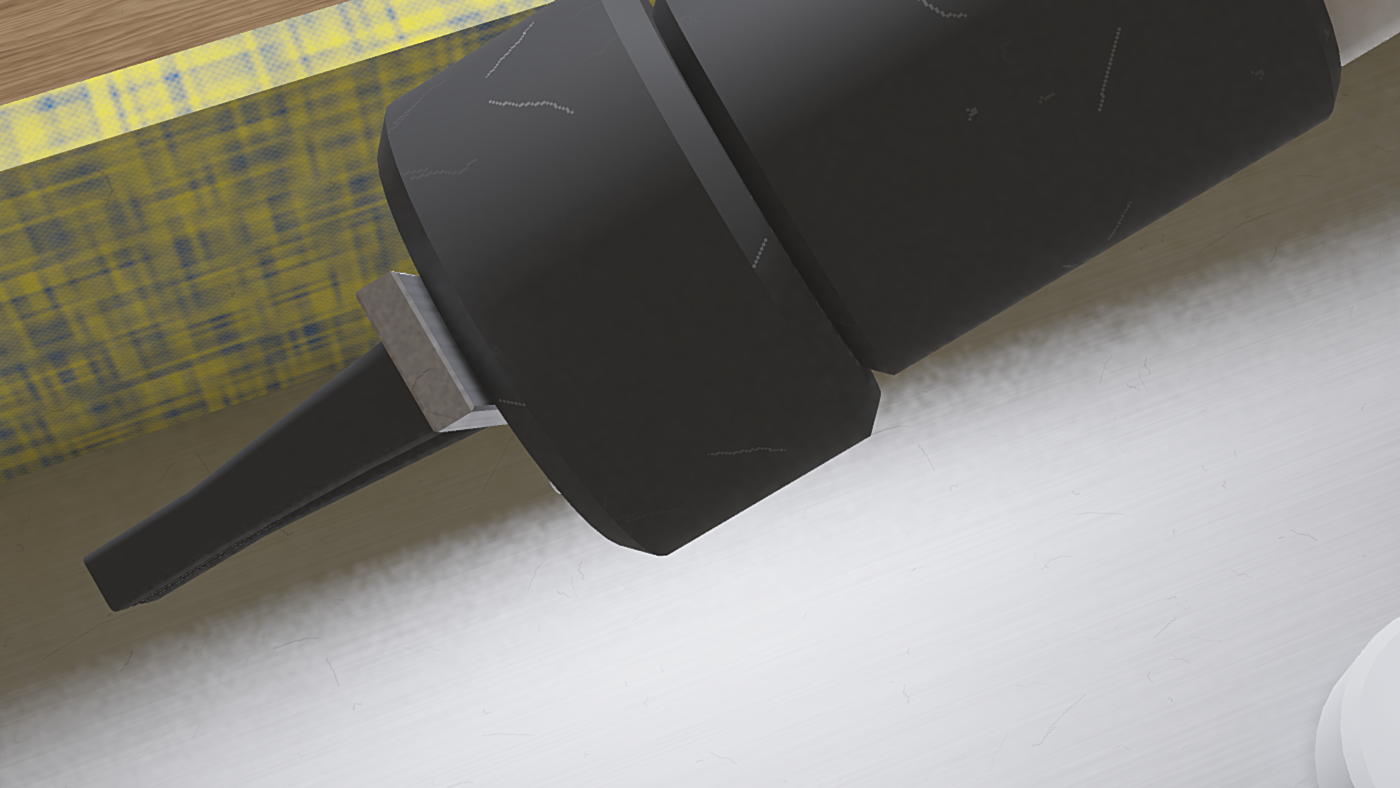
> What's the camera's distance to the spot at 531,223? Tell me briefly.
Around 27.5 cm.
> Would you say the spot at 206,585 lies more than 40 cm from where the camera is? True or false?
True
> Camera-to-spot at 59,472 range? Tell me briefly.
69.0 cm or so.
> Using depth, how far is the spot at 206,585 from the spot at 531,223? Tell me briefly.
About 42.7 cm.
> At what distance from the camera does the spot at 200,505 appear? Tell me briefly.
Approximately 30.7 cm.
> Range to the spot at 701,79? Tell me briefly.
Depth: 28.1 cm.
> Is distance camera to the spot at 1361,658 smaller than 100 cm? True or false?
True
